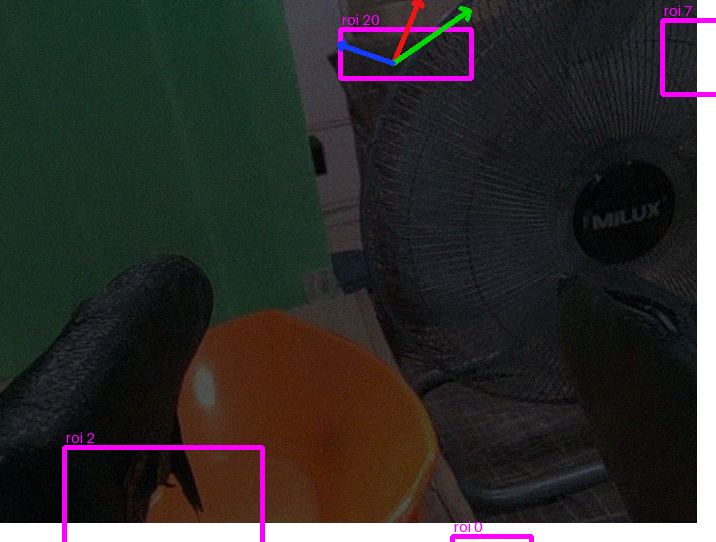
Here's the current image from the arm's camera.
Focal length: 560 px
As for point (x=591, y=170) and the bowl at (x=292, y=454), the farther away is point (x=591, y=170).
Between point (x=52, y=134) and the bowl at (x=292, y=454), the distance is 25.2 cm.
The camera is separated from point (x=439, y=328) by 55.9 cm.
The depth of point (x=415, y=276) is 52.8 cm.
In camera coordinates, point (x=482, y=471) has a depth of 57.8 cm.
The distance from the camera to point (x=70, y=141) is 35.6 cm.
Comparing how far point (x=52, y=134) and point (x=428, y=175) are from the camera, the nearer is point (x=52, y=134).
